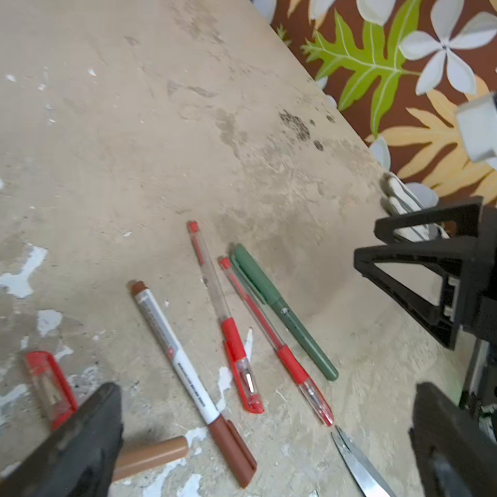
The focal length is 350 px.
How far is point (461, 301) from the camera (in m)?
0.205
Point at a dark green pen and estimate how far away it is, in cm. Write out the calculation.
Pixel: (244, 260)
Opposite edges: (234, 248), (334, 379)
Size in the image = sqrt((334 - 234)^2 + (379 - 248)^2) = 165 px
Physical size ≈ 13.7 cm
Depth = focal length * physical size / size in the image = 350 * 13.7 / 165 = 29.1 cm
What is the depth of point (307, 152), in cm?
49.0
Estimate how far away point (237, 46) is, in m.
0.549
